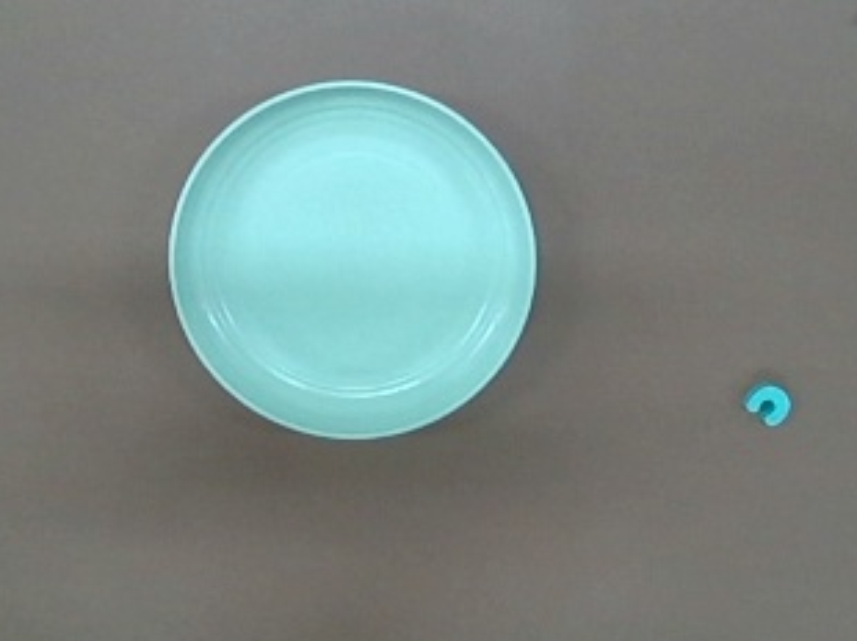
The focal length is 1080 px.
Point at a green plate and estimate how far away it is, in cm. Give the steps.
Pixel: (355, 238)
Edges: (223, 132), (480, 388)
Apparent span = √((480 − 223)² + (388 − 132)²) = 363 px
True span ≈ 19.7 cm
Distance from the camera = focal length × true span / apparent span = 1080 × 19.7 / 363 = 58.6 cm
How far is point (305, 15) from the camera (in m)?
0.570
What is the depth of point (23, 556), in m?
0.646
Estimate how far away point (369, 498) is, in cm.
63.8
